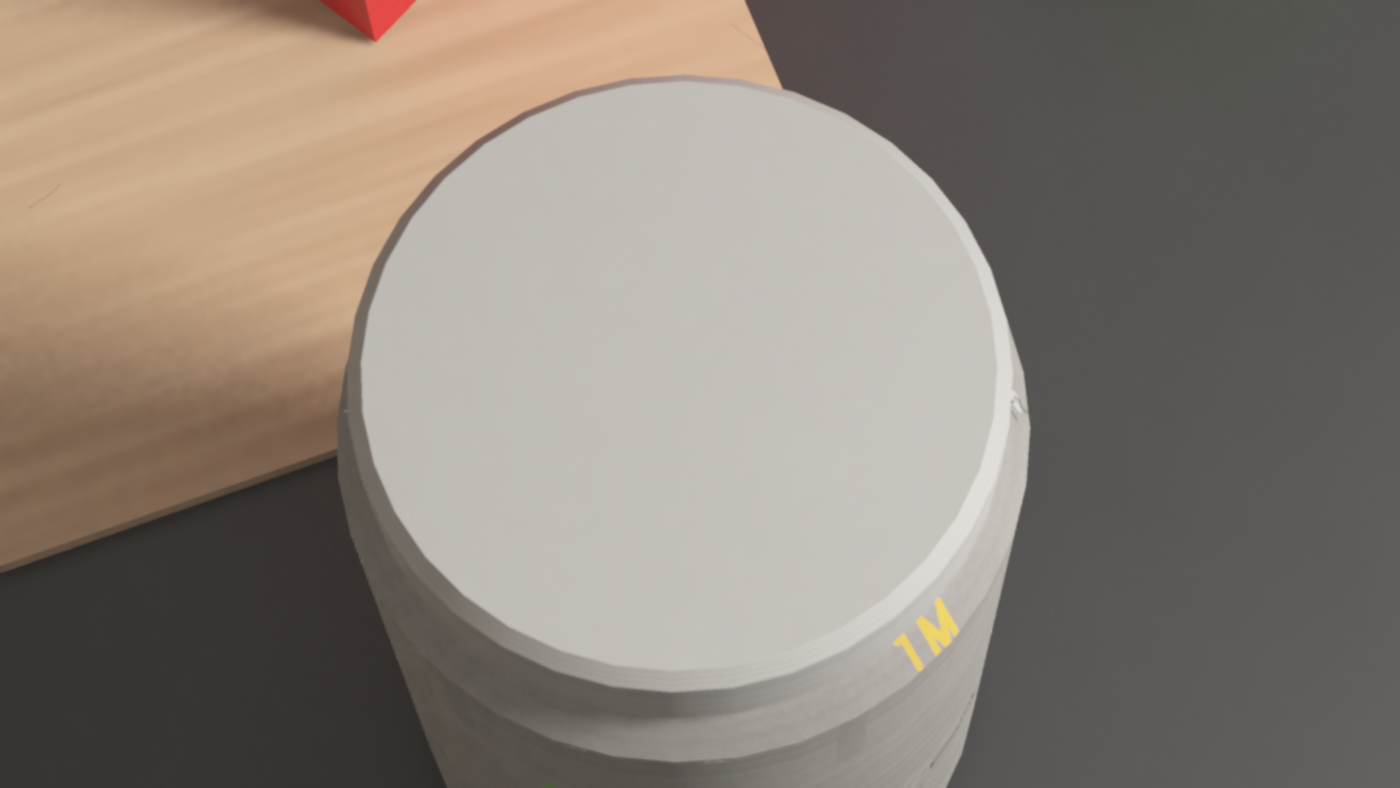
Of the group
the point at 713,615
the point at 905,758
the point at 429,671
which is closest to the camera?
the point at 713,615

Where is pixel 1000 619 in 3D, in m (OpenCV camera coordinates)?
(0.048, 0.036, 0.490)

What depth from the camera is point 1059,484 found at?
0.498 m

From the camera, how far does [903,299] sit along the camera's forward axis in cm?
37.3

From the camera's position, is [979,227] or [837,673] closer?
[837,673]

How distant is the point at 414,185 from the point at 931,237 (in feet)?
0.530

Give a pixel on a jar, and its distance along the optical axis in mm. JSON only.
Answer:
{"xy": [685, 448], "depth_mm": 366}

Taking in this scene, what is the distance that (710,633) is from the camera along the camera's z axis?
14.07 inches

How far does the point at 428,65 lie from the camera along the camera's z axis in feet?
1.725

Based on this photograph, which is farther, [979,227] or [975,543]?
[979,227]

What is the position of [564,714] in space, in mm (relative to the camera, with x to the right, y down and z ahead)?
(-16, 39, 372)

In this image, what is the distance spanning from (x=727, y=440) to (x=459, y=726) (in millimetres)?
61

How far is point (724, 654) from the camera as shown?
356mm

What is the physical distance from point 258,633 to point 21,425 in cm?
5.3

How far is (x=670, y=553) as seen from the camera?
36.1 centimetres

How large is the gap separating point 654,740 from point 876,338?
2.19 inches

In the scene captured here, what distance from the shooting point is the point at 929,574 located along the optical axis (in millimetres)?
361

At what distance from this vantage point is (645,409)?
1.207ft
